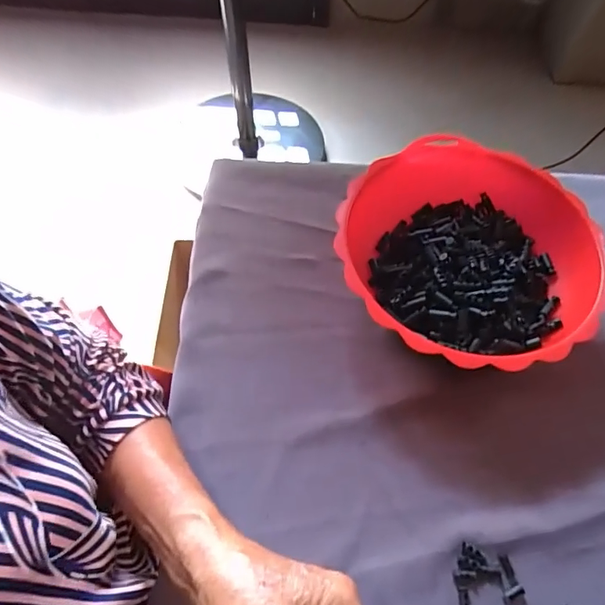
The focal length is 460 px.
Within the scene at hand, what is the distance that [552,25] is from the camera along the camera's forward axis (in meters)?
1.42

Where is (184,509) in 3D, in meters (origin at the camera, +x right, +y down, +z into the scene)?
(-0.068, 0.119, 0.264)

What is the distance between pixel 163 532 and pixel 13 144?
1.98m

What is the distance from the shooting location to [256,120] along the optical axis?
1389 mm

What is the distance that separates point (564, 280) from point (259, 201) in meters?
0.33

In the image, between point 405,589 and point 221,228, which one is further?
point 221,228

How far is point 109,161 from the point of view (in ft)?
5.38

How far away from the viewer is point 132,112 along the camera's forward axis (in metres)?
1.47

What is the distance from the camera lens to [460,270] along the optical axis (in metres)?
0.41

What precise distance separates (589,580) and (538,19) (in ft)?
5.16

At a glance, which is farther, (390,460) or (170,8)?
(170,8)

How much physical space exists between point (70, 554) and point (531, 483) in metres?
0.34

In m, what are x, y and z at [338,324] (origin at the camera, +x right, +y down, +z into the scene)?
(0.036, 0.022, 0.447)

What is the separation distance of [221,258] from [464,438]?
0.967 ft

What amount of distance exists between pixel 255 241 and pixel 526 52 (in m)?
1.40

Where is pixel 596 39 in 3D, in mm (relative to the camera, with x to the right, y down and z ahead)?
(811, -724, 1244)

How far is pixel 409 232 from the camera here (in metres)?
0.46

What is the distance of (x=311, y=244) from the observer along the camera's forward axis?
0.50m

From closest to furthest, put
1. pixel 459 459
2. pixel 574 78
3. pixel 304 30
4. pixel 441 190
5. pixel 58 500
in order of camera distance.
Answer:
pixel 58 500 → pixel 459 459 → pixel 441 190 → pixel 574 78 → pixel 304 30

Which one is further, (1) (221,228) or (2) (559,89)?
(2) (559,89)

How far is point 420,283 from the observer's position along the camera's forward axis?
1.368ft

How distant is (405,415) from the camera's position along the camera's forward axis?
0.40 m

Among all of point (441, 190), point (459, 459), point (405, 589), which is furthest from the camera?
point (441, 190)
